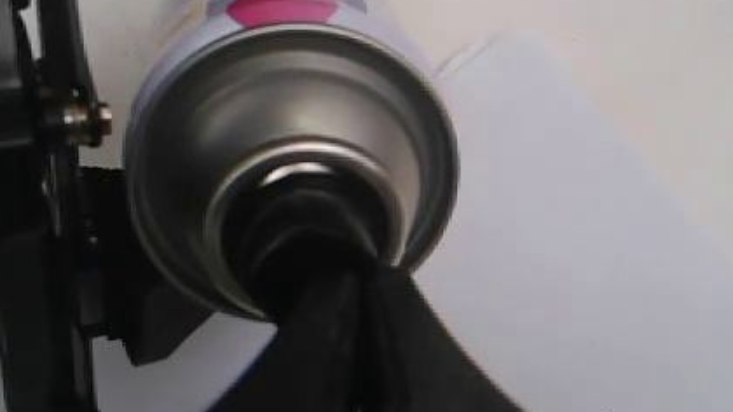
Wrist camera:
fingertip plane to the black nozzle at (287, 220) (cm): 2.1
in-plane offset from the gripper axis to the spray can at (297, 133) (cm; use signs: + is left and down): (+1.0, -2.4)
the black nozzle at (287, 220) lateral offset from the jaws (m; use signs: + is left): +0.011
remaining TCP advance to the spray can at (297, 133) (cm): 3.4
